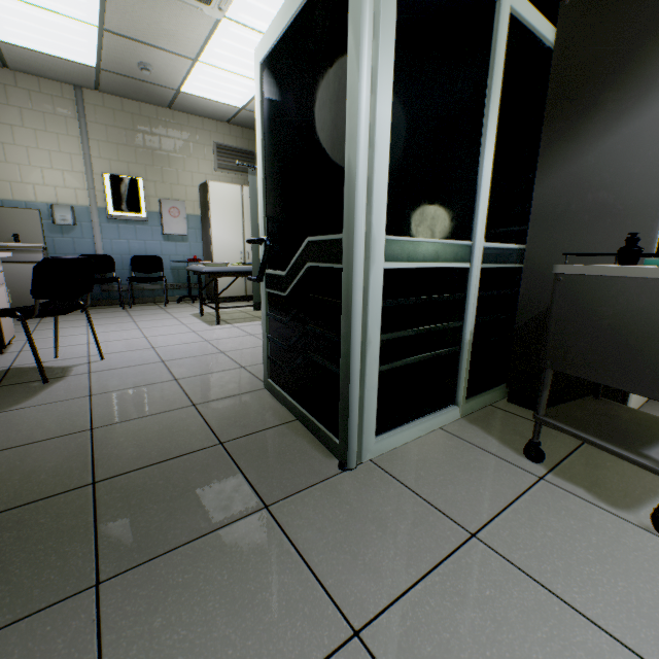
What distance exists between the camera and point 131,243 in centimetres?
568

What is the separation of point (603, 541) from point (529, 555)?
279mm

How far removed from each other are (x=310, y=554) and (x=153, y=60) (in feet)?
18.6

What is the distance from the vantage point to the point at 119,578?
92cm

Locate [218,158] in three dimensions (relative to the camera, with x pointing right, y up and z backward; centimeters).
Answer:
(-209, 324, -623)

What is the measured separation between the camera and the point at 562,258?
68.6 inches

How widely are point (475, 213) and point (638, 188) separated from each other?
69 centimetres

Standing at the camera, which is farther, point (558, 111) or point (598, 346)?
point (558, 111)

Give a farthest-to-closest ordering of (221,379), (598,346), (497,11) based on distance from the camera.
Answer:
(221,379) → (497,11) → (598,346)

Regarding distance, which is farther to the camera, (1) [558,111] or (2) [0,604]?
(1) [558,111]

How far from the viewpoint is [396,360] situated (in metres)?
1.50

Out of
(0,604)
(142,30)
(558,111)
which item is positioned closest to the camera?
(0,604)

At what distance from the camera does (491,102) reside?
151 cm

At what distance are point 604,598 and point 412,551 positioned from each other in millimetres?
502

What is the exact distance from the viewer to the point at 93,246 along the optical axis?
5379 mm

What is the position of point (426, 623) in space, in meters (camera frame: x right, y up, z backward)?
(0.24, -0.73, -0.82)

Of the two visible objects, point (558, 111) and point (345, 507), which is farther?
point (558, 111)

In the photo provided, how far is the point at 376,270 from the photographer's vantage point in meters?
1.29

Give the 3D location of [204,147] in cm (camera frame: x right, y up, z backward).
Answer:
(-230, 334, -606)

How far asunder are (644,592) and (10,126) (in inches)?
291

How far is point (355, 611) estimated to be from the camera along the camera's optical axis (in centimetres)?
84

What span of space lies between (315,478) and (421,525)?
437 millimetres

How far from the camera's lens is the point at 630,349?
111cm
